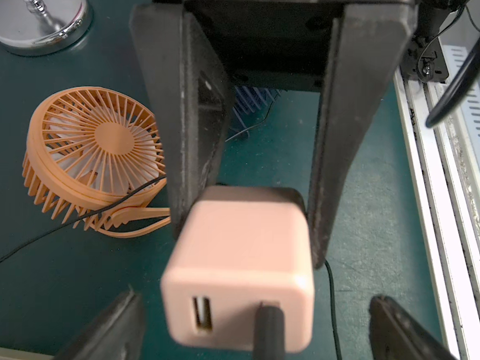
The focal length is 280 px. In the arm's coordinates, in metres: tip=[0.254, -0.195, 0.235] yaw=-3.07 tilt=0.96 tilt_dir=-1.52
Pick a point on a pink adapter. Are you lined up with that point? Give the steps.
Pink adapter: at (241, 255)
Where the gripper would land, going straight down: (257, 310)
Gap right in the image ≈ -0.005 m
Gap up in the image ≈ 0.012 m
Image right, in the arm's axes = (cos(yaw), sin(yaw)) = (cos(-3.07), sin(-3.07)) = (-0.997, -0.072)
Image up, in the arm's axes = (-sin(yaw), cos(yaw)) = (0.072, -0.997)
Move = gap right · image right + gap up · image up = -0.005 · (-0.997, -0.072) + 0.012 · (0.072, -0.997) = (0.006, -0.012) m
Goal = tip + move = (0.254, -0.195) + (0.006, -0.012) = (0.260, -0.207) m
Distance to move = √(0.006² + (-0.012)²) = 0.013 m
Lined up (within 0.02 m)? 0.013 < 0.02, so yes
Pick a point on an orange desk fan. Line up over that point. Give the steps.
Orange desk fan: at (96, 155)
Where the gripper would land, going straight down: (257, 310)
Gap right in the image ≈ -0.142 m
Gap up in the image ≈ 0.116 m
Image right, in the arm's axes = (cos(yaw), sin(yaw)) = (cos(-3.07), sin(-3.07)) = (-0.997, -0.072)
Image up, in the arm's axes = (-sin(yaw), cos(yaw)) = (0.072, -0.997)
Move = gap right · image right + gap up · image up = -0.142 · (-0.997, -0.072) + 0.116 · (0.072, -0.997) = (0.150, -0.105) m
Goal = tip + move = (0.254, -0.195) + (0.150, -0.105) = (0.404, -0.300) m
Distance to move = √(0.150² + (-0.105)²) = 0.183 m
Lined up to begin with (within 0.02 m)? 0.183 ≥ 0.02, so no
